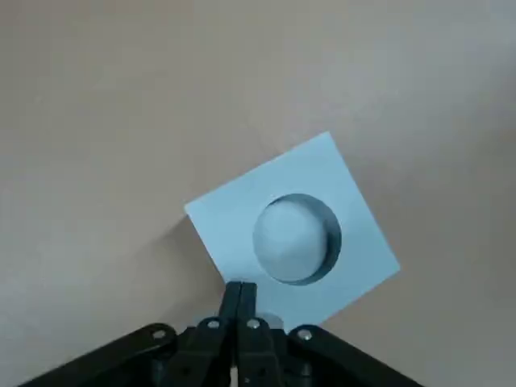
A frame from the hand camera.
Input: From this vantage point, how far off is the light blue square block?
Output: 0.163 m
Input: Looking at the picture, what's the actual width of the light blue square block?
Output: 0.089 m
